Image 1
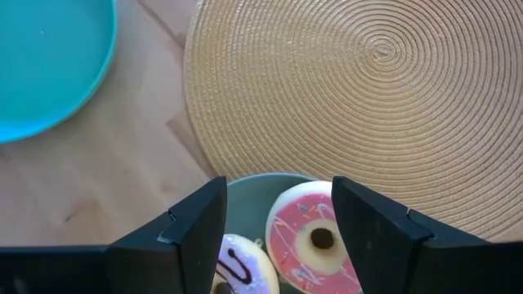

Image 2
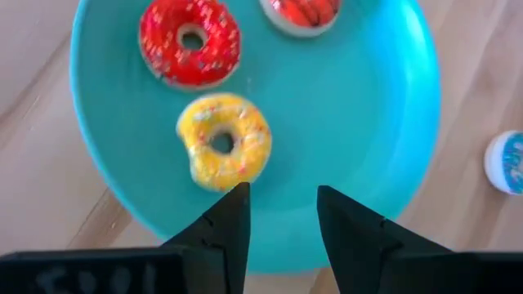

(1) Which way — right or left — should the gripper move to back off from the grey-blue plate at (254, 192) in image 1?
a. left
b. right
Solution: b. right
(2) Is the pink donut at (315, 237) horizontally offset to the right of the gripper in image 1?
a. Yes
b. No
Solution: a. Yes
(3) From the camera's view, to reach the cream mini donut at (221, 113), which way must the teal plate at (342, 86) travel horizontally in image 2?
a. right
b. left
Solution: b. left
